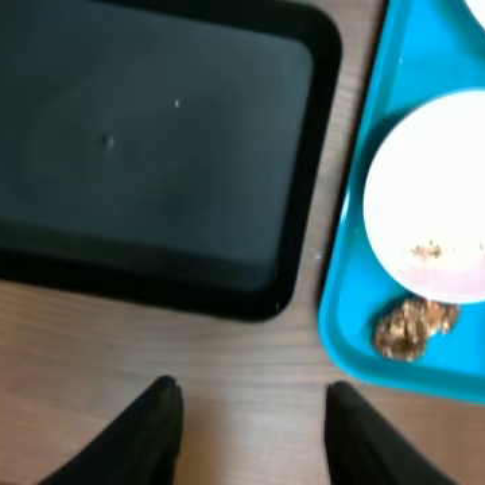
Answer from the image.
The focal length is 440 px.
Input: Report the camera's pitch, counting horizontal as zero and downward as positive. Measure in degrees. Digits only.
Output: 78
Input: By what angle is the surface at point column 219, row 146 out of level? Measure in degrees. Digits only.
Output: 0
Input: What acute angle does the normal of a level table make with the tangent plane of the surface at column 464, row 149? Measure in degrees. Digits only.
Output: 84
